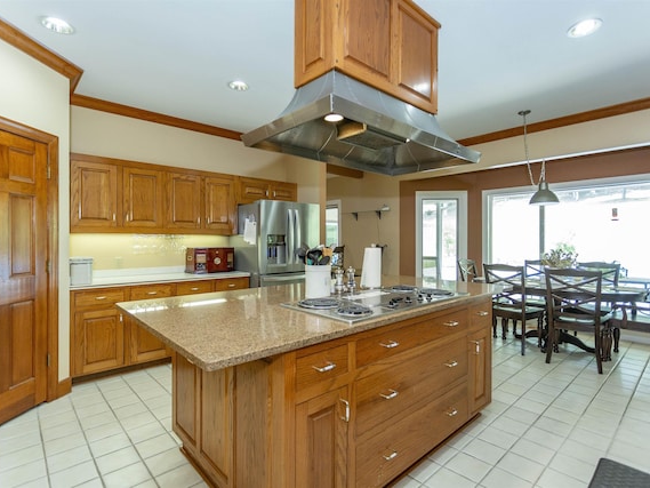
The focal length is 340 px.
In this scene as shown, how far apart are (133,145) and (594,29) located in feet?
14.0

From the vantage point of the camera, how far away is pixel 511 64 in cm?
274

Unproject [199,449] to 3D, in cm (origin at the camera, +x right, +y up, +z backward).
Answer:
(-67, -111, -187)

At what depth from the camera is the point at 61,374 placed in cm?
294

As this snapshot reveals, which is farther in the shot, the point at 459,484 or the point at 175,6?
the point at 175,6

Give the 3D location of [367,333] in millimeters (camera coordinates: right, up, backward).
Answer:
(198, -411, -1570)

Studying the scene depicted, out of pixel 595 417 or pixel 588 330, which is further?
pixel 588 330

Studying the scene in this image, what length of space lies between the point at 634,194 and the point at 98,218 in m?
6.21

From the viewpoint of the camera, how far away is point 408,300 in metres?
1.94

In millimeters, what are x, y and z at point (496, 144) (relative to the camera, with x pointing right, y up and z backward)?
(2301, 1332, -4478)

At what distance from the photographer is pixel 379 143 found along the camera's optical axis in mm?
2258

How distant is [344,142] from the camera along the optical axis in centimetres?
217

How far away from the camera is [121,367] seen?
341 centimetres

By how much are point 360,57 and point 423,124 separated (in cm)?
55

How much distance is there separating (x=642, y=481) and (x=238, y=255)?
393cm

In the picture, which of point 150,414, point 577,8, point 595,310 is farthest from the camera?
point 595,310

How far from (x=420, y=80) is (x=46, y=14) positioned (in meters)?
2.44

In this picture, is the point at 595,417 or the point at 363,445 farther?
the point at 595,417

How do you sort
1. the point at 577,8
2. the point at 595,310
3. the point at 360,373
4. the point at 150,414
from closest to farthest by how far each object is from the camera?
the point at 360,373 → the point at 577,8 → the point at 150,414 → the point at 595,310

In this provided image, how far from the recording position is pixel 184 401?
6.58ft

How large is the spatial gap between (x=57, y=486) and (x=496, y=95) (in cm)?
441

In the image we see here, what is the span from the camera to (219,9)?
7.16ft

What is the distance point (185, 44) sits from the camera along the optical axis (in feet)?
8.43
